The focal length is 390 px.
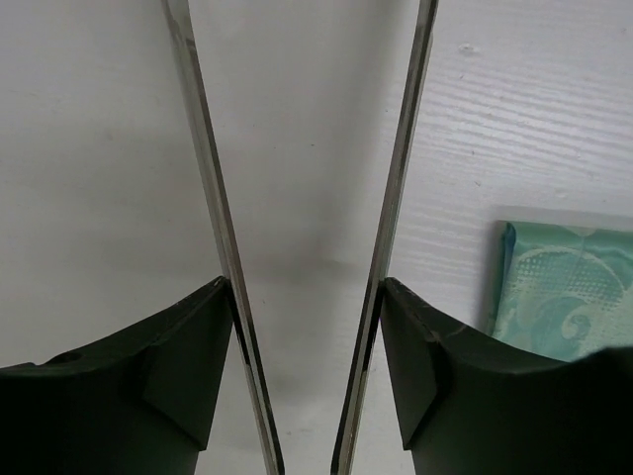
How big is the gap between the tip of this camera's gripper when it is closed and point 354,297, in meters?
0.038

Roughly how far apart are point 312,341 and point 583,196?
0.448 feet

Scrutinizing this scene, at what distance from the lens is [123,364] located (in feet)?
0.225

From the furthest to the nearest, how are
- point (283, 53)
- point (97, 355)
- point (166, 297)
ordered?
point (166, 297)
point (283, 53)
point (97, 355)

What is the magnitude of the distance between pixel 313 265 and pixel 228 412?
0.289 ft

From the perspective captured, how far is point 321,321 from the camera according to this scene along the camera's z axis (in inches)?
7.16

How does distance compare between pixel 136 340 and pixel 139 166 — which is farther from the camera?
pixel 139 166

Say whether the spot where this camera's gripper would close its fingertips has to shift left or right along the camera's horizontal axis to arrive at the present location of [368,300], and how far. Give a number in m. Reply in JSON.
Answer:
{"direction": "right", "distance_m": 0.028}

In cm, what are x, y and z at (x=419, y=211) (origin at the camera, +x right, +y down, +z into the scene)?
(4.4, -1.4, 16.9)

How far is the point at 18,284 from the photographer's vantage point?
7.26 inches

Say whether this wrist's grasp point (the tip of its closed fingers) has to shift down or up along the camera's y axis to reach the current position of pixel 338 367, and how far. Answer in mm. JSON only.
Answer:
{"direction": "down", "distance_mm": 44}

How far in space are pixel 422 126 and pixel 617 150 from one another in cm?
8.3

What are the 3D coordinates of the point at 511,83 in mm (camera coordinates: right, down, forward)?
(79, -65, 157)

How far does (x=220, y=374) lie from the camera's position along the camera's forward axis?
0.130 metres

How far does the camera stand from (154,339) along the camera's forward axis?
0.283 feet

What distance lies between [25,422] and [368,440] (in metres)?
0.175

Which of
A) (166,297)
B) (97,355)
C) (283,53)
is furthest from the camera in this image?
(166,297)

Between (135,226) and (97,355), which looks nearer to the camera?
(97,355)

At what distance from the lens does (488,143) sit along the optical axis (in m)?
0.162

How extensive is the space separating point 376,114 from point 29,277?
7.04 inches

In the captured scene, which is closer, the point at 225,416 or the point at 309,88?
the point at 309,88

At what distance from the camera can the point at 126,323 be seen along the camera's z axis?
0.186 m

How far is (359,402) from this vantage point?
19.0 centimetres

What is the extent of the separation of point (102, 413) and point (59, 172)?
150mm

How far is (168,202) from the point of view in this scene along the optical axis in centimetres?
17.3

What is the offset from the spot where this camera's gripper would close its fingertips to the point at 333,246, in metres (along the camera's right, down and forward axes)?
(0.012, -0.014, 0.025)

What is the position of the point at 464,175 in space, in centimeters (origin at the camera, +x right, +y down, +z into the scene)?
(6.2, -2.9, 16.5)
